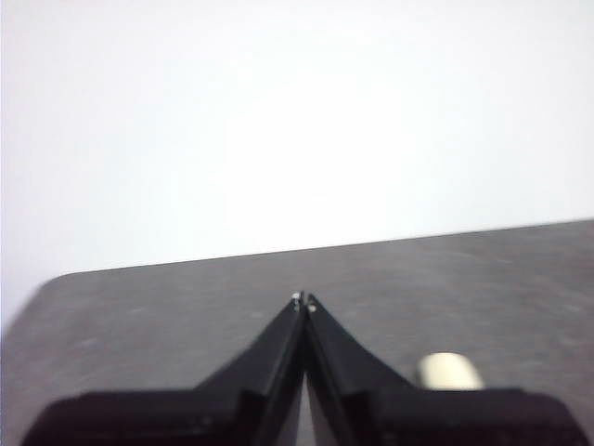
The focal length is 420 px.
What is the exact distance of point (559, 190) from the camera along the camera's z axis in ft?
2.84

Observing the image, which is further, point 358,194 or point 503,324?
point 358,194

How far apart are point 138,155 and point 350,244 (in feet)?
1.38

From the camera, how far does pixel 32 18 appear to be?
0.59 meters

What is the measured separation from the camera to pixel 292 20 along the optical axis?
25.66 inches

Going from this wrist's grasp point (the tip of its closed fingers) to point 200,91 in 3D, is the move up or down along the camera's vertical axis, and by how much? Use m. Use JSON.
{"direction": "up", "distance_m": 0.237}

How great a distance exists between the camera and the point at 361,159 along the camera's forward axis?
2.507 ft

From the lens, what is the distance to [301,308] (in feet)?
0.39

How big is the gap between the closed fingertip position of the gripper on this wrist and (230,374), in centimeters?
5.1

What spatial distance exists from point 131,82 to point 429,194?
0.56 metres

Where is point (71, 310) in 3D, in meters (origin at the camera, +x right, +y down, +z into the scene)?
(-0.364, 0.136, 0.663)

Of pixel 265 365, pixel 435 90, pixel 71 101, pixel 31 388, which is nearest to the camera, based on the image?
pixel 265 365

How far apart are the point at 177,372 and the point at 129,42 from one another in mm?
476

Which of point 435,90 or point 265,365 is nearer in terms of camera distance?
point 265,365

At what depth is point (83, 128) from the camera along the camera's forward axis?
2.187ft

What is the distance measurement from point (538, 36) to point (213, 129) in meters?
0.58

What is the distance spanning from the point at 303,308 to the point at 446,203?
77.0 centimetres

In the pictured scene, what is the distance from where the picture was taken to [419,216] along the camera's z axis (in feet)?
2.74

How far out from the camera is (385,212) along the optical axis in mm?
818

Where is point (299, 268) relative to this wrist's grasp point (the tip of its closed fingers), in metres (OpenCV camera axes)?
(-0.009, 0.054, 0.630)

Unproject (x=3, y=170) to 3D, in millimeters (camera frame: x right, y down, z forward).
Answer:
(-477, -84, 670)

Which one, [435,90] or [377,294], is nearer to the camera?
[377,294]

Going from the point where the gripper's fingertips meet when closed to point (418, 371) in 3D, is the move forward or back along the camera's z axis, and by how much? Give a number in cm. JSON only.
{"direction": "forward", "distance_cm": 39.3}

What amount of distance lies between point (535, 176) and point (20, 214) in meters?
0.94

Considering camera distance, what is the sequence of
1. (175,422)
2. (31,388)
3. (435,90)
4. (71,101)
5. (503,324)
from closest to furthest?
(175,422)
(31,388)
(503,324)
(71,101)
(435,90)

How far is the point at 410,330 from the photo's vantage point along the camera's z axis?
1.956 ft

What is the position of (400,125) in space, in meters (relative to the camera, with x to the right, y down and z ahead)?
(0.171, -0.174, 0.750)
